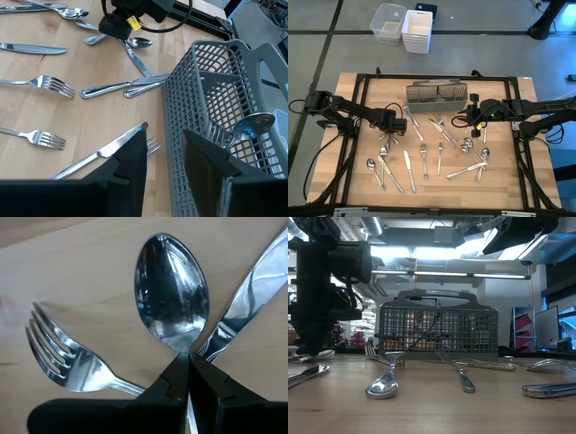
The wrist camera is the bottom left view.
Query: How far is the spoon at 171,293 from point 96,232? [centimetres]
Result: Just about 5.7 cm.
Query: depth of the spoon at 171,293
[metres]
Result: The camera is 0.102 m from the spoon at 171,293.
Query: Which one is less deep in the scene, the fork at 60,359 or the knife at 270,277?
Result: The knife, it seems.
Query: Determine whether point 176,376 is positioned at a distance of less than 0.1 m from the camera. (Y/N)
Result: Y
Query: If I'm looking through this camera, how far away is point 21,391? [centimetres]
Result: I'd say 14.5 cm.
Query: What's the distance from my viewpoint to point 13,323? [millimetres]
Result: Roughly 137 mm from the viewpoint.
